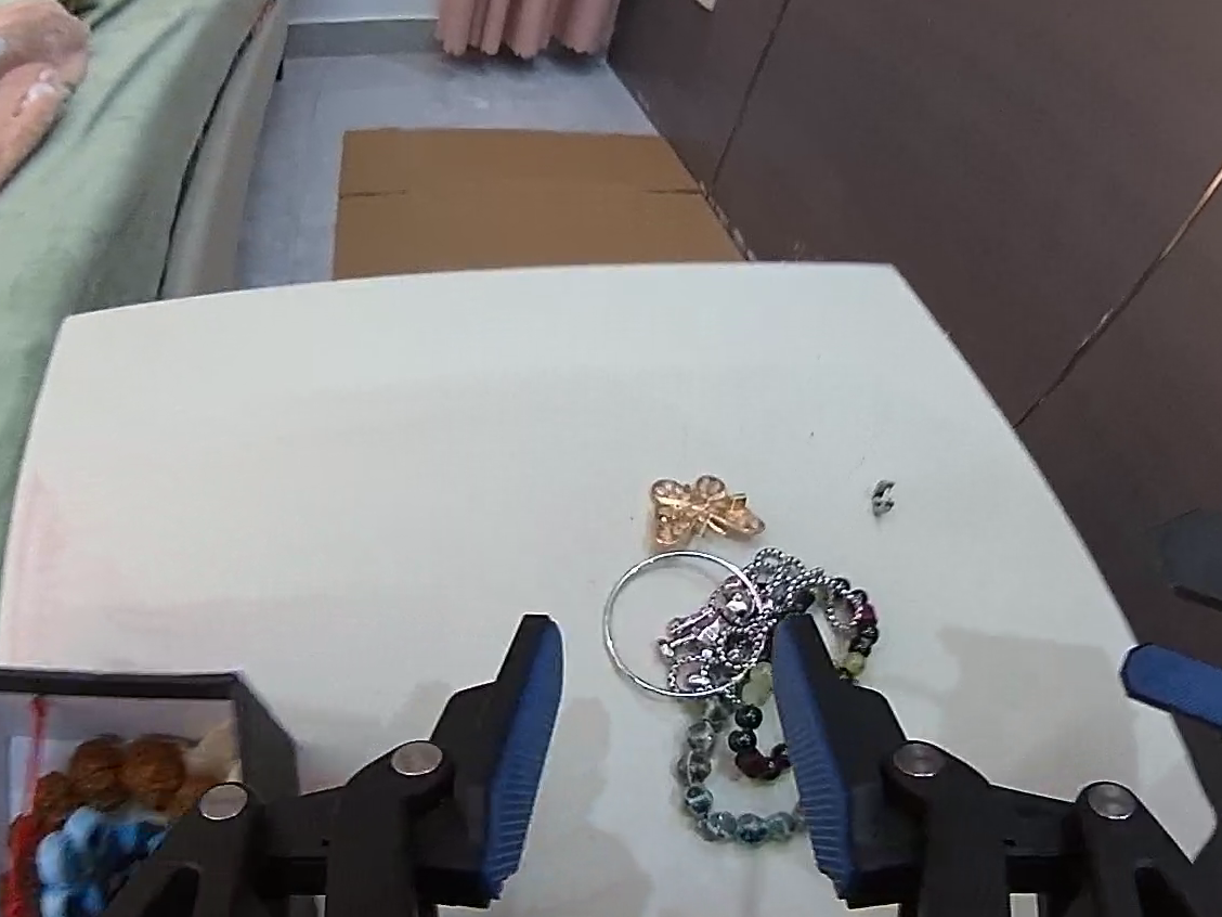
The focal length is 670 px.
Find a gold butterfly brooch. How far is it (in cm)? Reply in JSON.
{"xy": [704, 514], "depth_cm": 23.2}
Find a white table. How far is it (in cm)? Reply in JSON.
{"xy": [334, 465], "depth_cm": 20.6}
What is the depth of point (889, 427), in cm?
29.2
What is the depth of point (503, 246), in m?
0.992
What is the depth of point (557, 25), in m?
1.388
